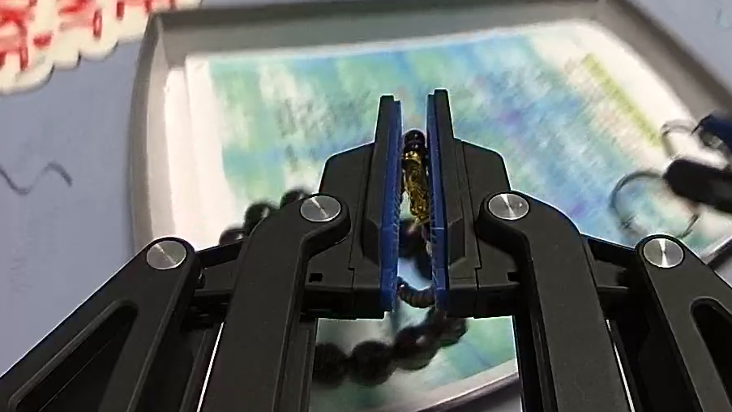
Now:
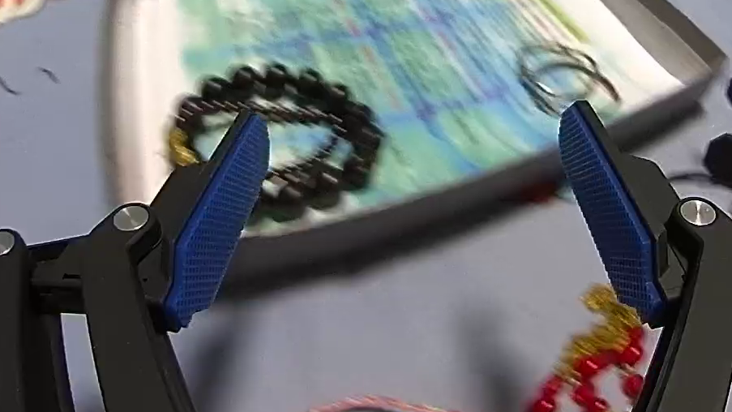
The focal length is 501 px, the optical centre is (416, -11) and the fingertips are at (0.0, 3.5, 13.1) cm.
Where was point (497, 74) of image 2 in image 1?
[574, 186]
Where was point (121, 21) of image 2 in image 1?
[149, 109]
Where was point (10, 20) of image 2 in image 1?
[13, 89]
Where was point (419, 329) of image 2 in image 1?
out of view
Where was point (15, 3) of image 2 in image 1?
[20, 66]
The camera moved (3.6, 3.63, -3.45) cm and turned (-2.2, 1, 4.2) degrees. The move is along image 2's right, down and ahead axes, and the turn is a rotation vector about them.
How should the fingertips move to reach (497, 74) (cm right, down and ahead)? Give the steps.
Match in image 1: (574, 186)
Lens distortion: too large to triangulate
Estimated depth ≈ 25.7 cm
Right of the camera = (x − centre x) × depth / focal length = (497 − 416) × 25.7 / 501 = 4.2 cm
Down from the camera = (y − centre y) × depth / focal length = (74 − (-11)) × 25.7 / 501 = 4.4 cm
From the fingertips = (right, down, depth) − fingertips = (4.2, 4.4, 25.7) − (0.0, 3.5, 13.1) = (4.2, 0.9, 12.6) cm
Between the fingers? no
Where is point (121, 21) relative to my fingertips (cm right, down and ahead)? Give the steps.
Match in image 1: (149, 109)
Lens distortion: too large to triangulate
Estimated depth ≈ 21.3 cm
Right of the camera ≈ -14.4 cm
Down from the camera ≈ 1.6 cm
From the fingertips = (right, down, depth) − fingertips = (-14.4, 1.6, 21.3) − (0.0, 3.5, 13.1) = (-14.4, -1.9, 8.2) cm
Between the fingers? no
